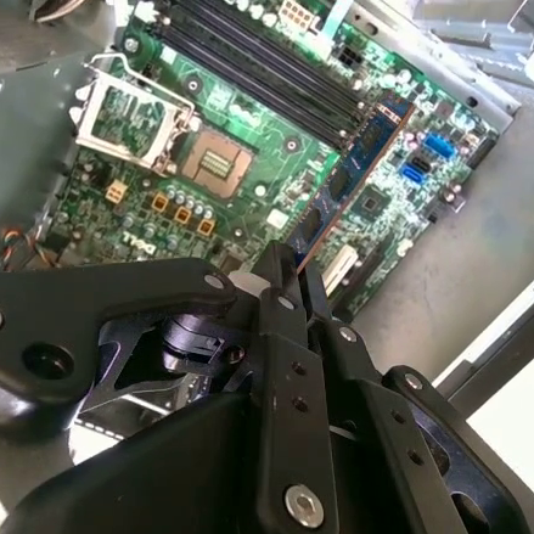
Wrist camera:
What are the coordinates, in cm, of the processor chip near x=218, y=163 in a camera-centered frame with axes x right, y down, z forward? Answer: -3.4, -8.9, 33.5
